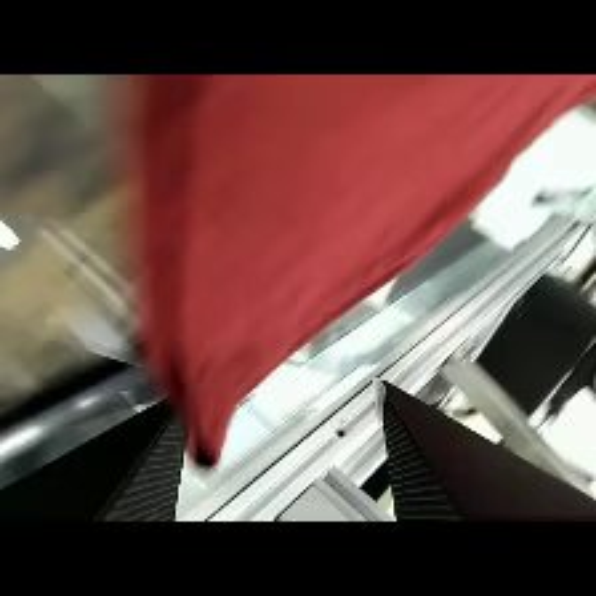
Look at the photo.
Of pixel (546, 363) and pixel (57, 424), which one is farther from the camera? Pixel (546, 363)
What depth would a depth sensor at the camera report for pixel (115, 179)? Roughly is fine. 11cm
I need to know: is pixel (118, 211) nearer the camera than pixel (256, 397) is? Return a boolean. True
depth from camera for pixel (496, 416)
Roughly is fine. 45cm
